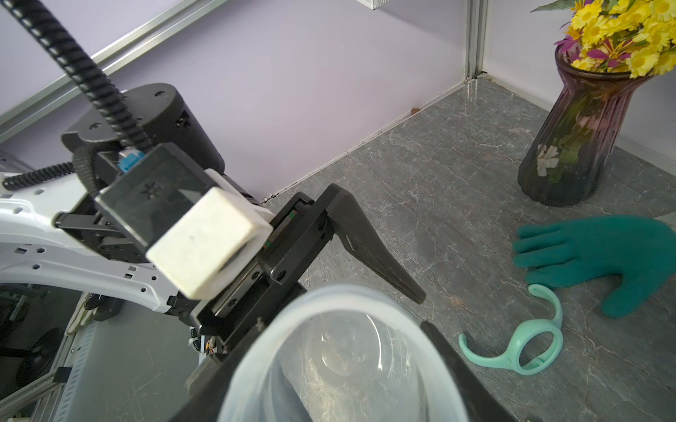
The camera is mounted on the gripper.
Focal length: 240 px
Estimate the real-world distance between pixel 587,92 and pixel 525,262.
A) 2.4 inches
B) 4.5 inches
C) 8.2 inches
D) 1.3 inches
C) 8.2 inches

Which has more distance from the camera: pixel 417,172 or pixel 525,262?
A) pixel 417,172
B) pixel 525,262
A) pixel 417,172

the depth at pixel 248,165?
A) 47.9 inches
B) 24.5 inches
B) 24.5 inches

